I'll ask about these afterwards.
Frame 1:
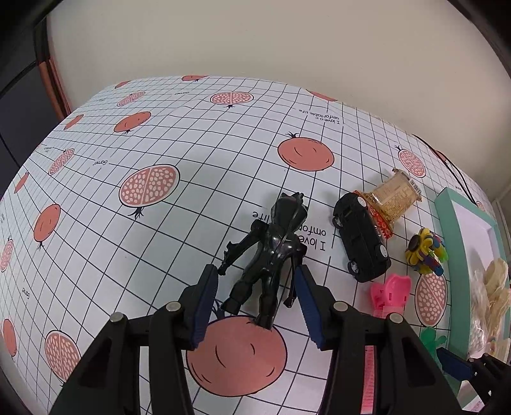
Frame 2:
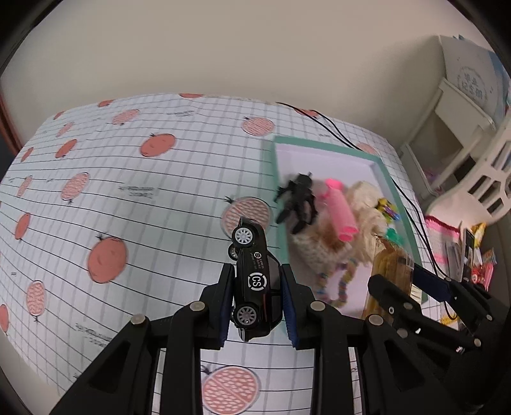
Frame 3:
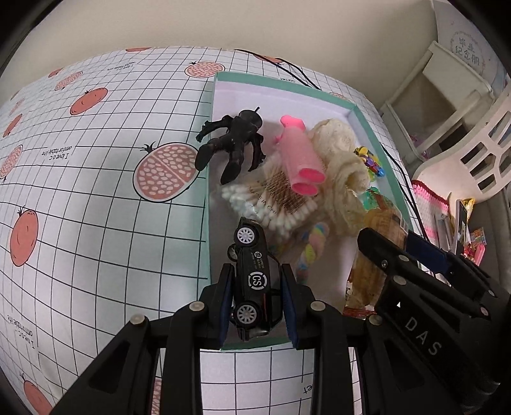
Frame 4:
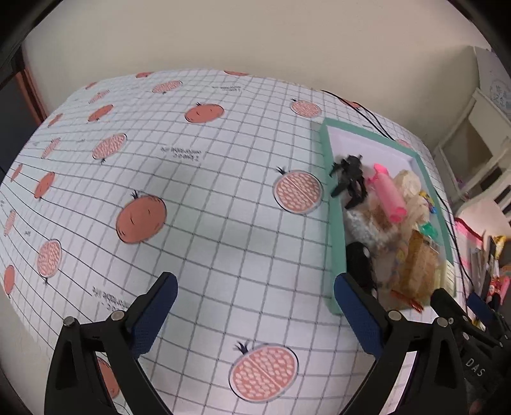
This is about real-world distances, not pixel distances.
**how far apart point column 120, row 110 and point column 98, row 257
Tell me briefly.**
Roughly 0.33 metres in a straight line.

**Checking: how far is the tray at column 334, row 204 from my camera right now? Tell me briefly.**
Estimated at 0.22 metres.

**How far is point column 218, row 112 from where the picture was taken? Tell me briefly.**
Point column 218, row 112 sits about 0.31 metres away.

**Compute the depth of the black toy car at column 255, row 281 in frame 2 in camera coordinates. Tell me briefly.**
Its depth is about 0.10 metres.

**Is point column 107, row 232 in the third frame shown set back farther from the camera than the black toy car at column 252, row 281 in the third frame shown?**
Yes

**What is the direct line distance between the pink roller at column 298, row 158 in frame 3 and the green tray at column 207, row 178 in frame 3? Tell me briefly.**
The distance is about 0.07 metres.

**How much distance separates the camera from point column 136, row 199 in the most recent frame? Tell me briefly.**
It's 0.22 metres away.

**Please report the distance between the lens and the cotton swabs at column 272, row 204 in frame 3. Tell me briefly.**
I'd estimate 0.14 metres.

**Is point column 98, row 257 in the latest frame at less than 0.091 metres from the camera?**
No

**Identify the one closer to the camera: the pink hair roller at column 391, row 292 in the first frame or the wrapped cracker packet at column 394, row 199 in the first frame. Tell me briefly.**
Looks like the pink hair roller.

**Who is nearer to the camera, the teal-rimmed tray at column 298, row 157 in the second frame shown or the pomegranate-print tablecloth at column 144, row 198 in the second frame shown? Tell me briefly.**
the pomegranate-print tablecloth

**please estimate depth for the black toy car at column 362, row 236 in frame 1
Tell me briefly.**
0.13 metres.

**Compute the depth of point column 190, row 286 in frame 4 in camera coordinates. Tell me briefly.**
Close to 0.18 metres.

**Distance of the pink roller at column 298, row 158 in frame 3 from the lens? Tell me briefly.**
I'd say 0.13 metres.

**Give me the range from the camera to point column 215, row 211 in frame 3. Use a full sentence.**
The camera is 0.15 metres from point column 215, row 211 in frame 3.

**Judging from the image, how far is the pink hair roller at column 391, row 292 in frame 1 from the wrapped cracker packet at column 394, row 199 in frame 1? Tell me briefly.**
That's roughly 0.10 metres.

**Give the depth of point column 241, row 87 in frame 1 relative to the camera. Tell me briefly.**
Around 0.32 metres.

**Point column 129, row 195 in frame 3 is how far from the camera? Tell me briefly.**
Looks like 0.15 metres.

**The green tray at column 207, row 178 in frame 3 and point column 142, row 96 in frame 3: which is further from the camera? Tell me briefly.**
Point column 142, row 96 in frame 3 is the farther one.

